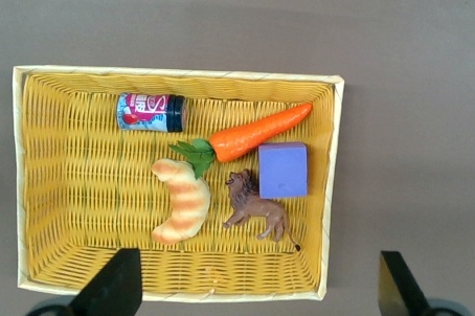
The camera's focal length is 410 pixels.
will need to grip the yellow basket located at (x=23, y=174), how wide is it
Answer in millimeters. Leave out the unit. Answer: 388
